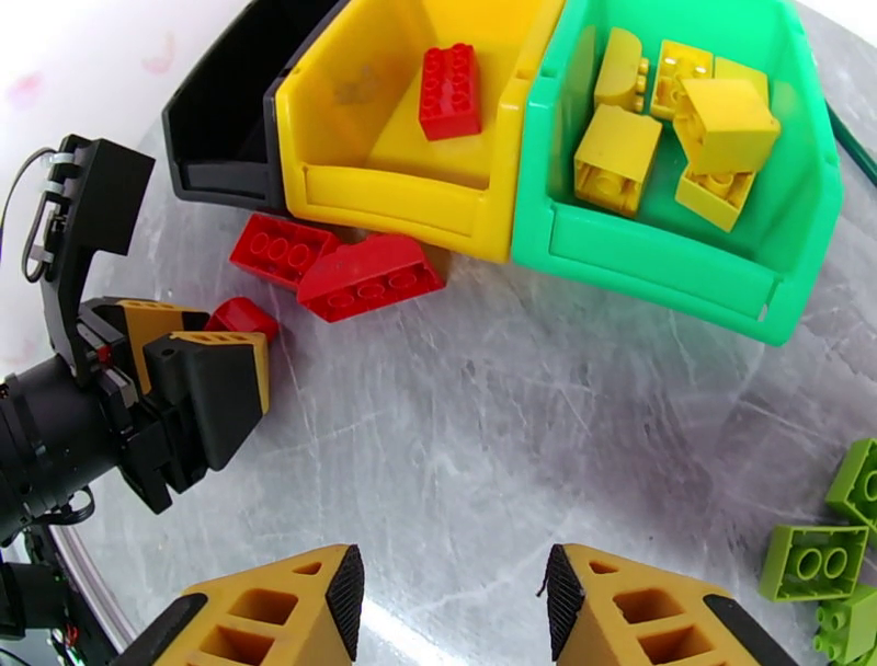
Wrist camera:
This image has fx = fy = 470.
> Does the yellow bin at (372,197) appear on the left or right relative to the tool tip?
Left.
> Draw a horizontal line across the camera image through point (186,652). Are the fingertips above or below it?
Above.
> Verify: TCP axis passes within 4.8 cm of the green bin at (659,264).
No.
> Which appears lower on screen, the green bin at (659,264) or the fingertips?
The fingertips.
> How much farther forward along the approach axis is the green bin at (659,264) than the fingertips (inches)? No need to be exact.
Roughly 4 in.
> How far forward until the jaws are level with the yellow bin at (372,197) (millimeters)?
Roughly 149 mm.
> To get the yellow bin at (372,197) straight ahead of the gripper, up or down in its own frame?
Up.
